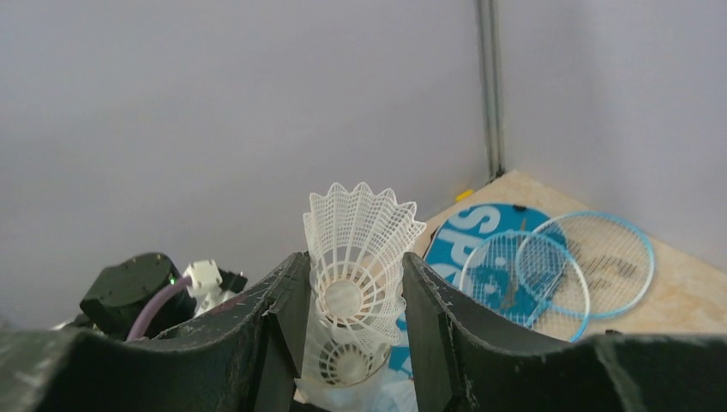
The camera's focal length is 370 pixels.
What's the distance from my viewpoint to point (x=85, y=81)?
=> 19.6 inches
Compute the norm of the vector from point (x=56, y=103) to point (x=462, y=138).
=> 29.3 inches
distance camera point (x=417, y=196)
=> 34.8 inches
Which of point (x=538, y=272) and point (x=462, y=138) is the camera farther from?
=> point (x=462, y=138)
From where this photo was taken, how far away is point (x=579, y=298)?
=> 23.5 inches
